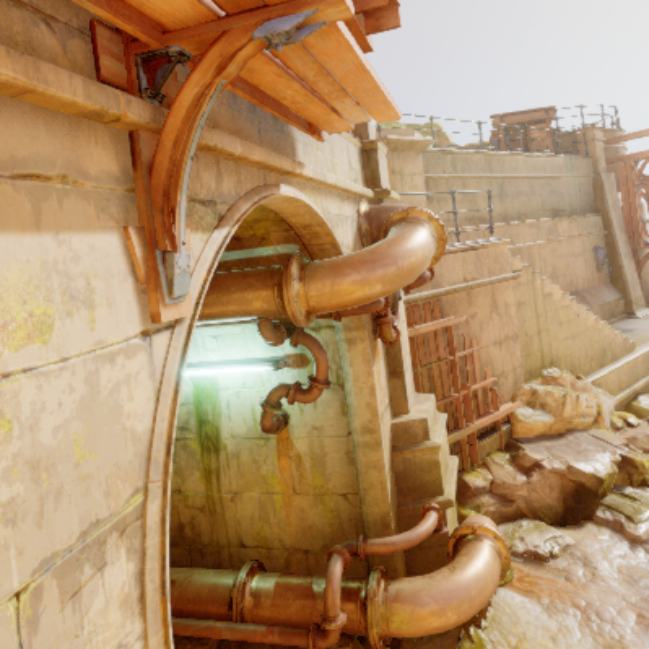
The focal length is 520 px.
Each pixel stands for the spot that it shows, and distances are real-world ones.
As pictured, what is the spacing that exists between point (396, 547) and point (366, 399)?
1595mm

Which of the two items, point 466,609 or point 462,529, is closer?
point 466,609

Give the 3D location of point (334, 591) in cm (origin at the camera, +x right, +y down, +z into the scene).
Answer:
(11, 263, 569)

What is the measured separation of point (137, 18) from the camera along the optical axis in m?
1.92

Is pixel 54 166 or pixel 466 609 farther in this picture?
pixel 466 609

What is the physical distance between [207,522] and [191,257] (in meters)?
5.34

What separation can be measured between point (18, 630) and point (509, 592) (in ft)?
23.2

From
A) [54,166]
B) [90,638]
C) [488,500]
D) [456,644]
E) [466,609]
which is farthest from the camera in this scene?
[488,500]

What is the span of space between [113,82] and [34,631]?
1.93 metres

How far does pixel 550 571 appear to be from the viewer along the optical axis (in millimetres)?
7808

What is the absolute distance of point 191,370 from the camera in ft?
21.7

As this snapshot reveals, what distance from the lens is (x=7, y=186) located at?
1625 mm

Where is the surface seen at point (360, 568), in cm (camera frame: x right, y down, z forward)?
(44, 279, 656)

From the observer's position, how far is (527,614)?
7.07 metres

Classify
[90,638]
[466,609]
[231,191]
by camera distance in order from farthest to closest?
[466,609] > [231,191] > [90,638]

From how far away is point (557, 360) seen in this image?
11.3 metres

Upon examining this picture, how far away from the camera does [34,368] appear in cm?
172

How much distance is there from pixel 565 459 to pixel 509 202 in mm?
8381

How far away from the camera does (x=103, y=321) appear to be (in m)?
2.02

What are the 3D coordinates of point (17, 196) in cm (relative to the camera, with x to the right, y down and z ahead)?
(-99, -42, 166)

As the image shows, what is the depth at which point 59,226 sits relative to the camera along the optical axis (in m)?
1.82

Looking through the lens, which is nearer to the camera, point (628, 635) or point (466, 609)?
point (466, 609)

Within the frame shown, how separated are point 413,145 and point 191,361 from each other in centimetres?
757
